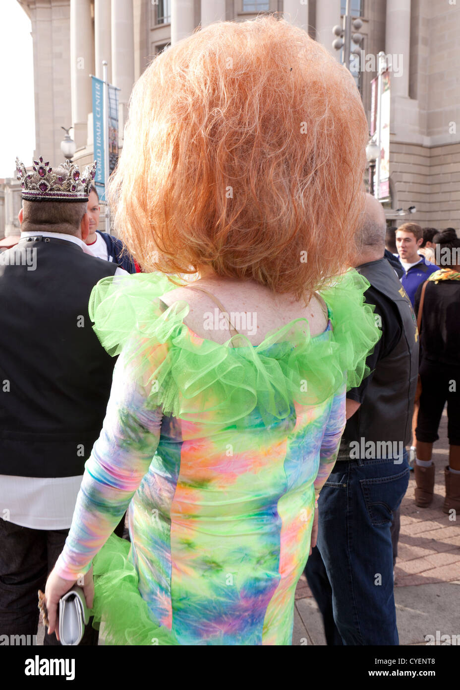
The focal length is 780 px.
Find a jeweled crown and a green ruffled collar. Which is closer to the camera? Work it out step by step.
Jeweled crown: pixel (55, 181), depth ~ 229.2 cm
Green ruffled collar: pixel (224, 365), depth ~ 145.1 cm
Compare the depths: 145.1 < 229.2
Closer: green ruffled collar
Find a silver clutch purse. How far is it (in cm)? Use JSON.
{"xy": [72, 616], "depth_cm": 159.9}
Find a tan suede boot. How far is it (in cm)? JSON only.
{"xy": [424, 485], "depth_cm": 450.5}
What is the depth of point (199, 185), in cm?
143.1
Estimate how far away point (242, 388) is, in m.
1.485
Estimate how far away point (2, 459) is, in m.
2.183
